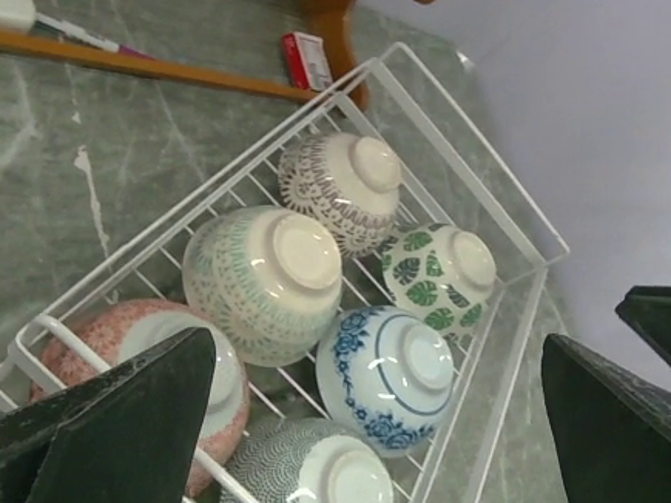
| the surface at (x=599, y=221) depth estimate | 81 cm |
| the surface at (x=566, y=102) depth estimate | 85 cm |
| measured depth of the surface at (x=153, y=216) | 46 cm |
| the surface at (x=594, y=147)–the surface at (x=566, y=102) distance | 8 cm |
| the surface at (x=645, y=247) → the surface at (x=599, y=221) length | 7 cm |
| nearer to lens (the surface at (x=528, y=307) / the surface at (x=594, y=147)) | the surface at (x=528, y=307) |
